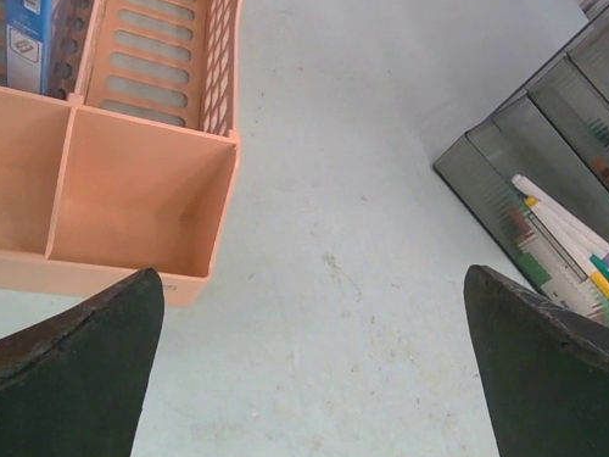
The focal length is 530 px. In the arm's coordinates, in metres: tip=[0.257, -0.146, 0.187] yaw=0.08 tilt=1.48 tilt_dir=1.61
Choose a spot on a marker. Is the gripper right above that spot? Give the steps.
Marker: at (581, 260)
Where the gripper would land: (171, 413)
Offset right in the image: about 0.344 m
Offset up in the image: about 0.164 m
Image right, in the arm's axes = (cos(yaw), sin(yaw)) = (cos(0.08), sin(0.08)) = (0.997, 0.080)
Image up, in the arm's axes = (-sin(yaw), cos(yaw)) = (-0.080, 0.997)
Move = offset right * image right + offset up * image up = 0.344 * (0.997, 0.080) + 0.164 * (-0.080, 0.997) = (0.330, 0.191) m
New position = tip + move = (0.257, -0.146) + (0.330, 0.191) = (0.587, 0.045) m
Distance to move = sqrt(0.330^2 + 0.191^2) = 0.381 m
Lined up (within 0.02 m)? 0.381 >= 0.02, so no
